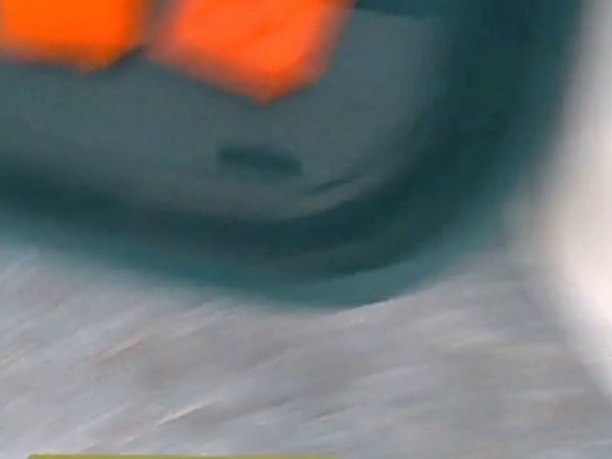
### For the log: distance between the surface at <190, 299> and the surface at <133, 362>? I need it in centimetres. Number only.
2.2

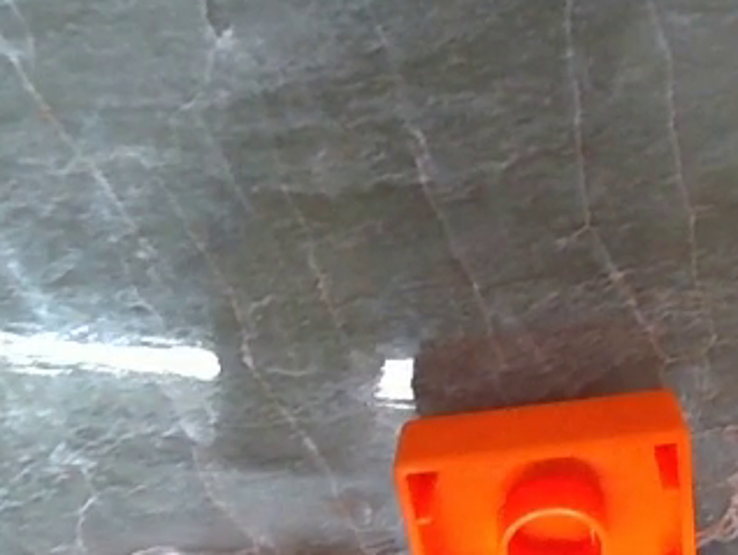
### For the log: distance between the surface at <711, 42> and the surface at <47, 398>? I need it in centimetres. Number only.
8.6

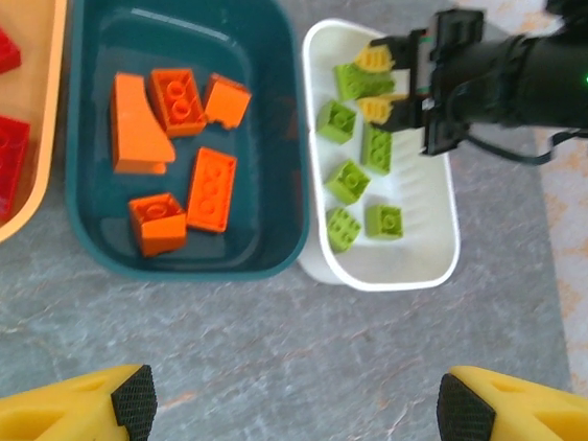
### For the log: distance between the surface at <45, 343> and the surface at <308, 393>? I need it in centimetres. Number only.
20.8

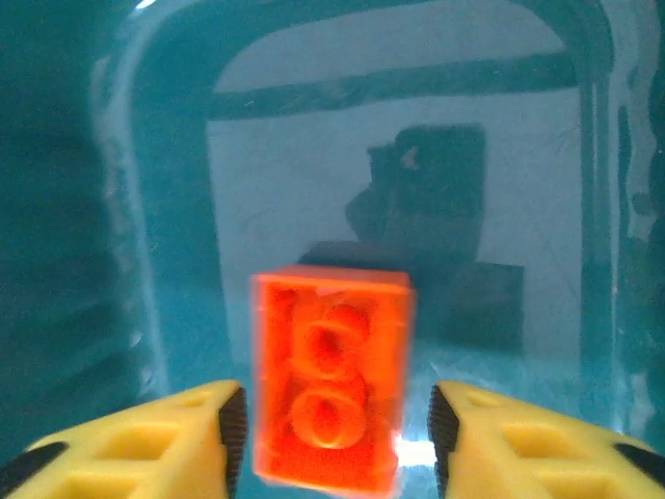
### For the log: distance between the surface at <453, 190> and the surface at <297, 357>? I need it in centimetres. Number only.
5.5

